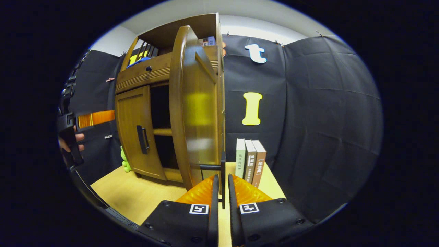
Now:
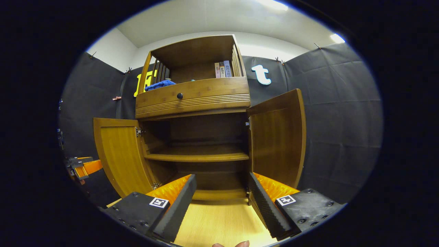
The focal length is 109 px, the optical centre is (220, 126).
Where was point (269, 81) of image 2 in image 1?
[264, 60]
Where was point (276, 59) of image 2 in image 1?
[275, 41]
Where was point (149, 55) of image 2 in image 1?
[136, 39]
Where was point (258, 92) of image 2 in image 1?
[250, 69]
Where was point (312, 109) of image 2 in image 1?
[310, 94]
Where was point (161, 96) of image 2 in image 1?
[135, 71]
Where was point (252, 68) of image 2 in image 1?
[246, 46]
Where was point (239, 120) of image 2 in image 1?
hidden
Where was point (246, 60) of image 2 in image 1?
[240, 39]
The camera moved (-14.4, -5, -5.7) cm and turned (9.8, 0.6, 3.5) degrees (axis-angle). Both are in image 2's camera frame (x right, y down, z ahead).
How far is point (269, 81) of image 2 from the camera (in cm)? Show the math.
Same point in image 1: (264, 60)
Lens distortion: too large to triangulate
Depth by eye ≈ 99.1 cm
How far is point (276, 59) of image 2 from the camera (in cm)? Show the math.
Same point in image 1: (275, 41)
Lens distortion: too large to triangulate
Depth by eye ≈ 102.6 cm
